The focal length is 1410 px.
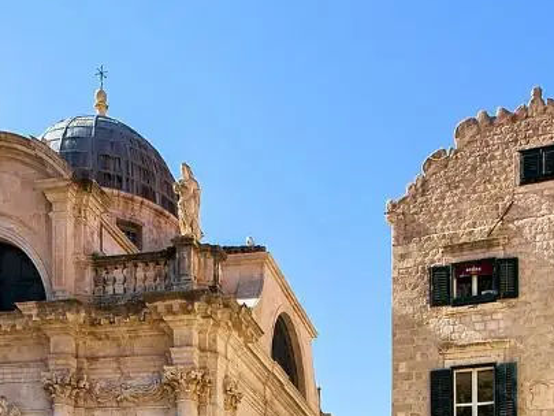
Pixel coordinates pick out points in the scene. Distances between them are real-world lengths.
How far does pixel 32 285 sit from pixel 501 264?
10.8m

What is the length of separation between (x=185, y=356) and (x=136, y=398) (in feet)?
5.21

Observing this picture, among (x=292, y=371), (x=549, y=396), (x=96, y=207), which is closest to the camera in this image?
(x=549, y=396)

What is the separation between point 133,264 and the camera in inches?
1212

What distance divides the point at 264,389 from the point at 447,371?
26.5ft

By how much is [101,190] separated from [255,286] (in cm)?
458

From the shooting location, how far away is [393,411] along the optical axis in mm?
27267

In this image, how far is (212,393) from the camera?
96.9 ft

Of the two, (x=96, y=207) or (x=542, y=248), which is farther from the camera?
(x=96, y=207)

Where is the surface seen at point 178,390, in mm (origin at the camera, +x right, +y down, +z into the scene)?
(-2057, 3812, 29302)

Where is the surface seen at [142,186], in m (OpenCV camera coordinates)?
(-4.07, -0.64, 42.78)

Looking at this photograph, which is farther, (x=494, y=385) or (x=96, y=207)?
(x=96, y=207)

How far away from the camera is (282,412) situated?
3634cm

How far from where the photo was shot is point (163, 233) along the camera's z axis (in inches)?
1631

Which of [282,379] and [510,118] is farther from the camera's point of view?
[282,379]

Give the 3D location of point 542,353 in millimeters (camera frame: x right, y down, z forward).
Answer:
(4926, 2715, 26398)

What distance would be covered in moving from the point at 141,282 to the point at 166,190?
43.4ft

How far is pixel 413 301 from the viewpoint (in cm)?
2766

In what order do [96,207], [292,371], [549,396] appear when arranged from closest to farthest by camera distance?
1. [549,396]
2. [96,207]
3. [292,371]

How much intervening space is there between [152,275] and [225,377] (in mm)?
2716

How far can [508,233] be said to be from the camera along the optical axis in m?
27.2

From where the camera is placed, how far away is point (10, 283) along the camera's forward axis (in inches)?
1255

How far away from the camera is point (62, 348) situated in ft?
98.9
